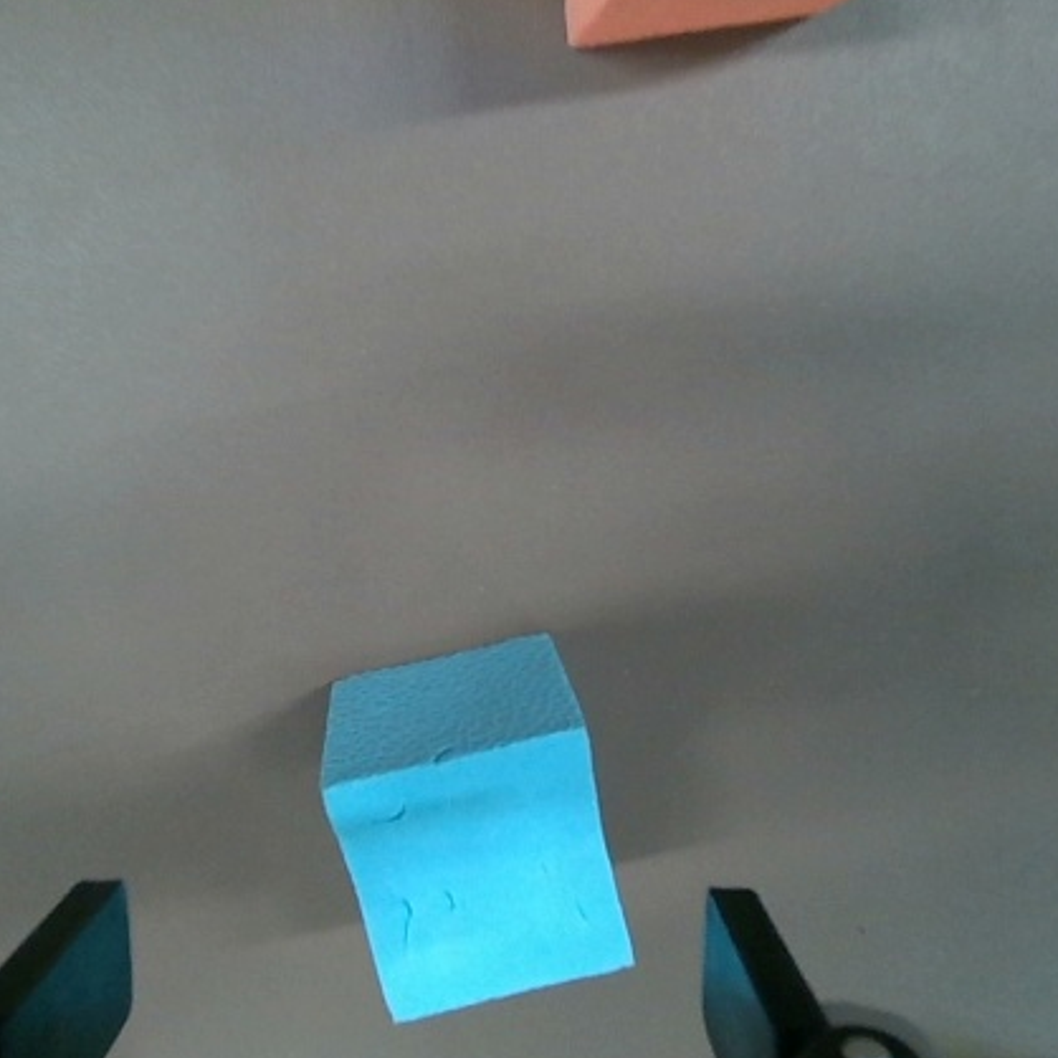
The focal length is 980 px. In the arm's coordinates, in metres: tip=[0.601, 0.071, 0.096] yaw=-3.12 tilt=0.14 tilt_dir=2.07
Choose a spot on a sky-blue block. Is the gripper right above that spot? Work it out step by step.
Sky-blue block: pixel (459, 778)
Where the gripper would land: (422, 782)
Offset right in the picture ≈ 0.008 m
Offset up in the picture ≈ 0.000 m
Picture right, in the arm's axes = (cos(yaw), sin(yaw)) = (cos(-3.12), sin(-3.12)) = (-1.000, -0.022)
Picture up, in the arm's axes = (-sin(yaw), cos(yaw)) = (0.022, -1.000)
Move = offset right * picture right + offset up * picture up = 0.008 * (-1.000, -0.022) + 0.000 * (0.022, -1.000) = (-0.008, 0.000) m
Target = tip + move = (0.601, 0.071) + (-0.008, 0.000) = (0.593, 0.071) m
Length of the move = sqrt((-0.008)^2 + 0.000^2) = 0.008 m
Lined up (within 0.02 m)? 0.008 < 0.02, so yes
